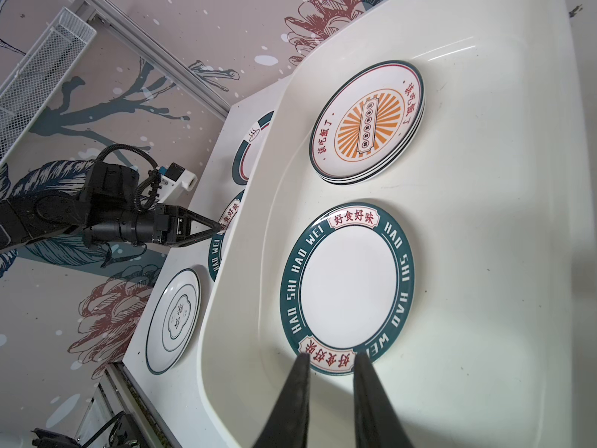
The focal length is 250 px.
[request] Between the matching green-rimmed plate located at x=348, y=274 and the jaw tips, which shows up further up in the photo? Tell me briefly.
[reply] In the photo, the matching green-rimmed plate located at x=348, y=274 appears further up.
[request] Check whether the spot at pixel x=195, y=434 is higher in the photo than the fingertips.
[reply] No.
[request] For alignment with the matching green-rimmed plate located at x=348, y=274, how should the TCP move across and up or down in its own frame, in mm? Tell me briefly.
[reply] Move the gripper 23 millimetres right and 97 millimetres down.
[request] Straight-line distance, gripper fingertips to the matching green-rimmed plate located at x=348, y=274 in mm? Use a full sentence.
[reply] The fingertips are 199 millimetres from the matching green-rimmed plate located at x=348, y=274.
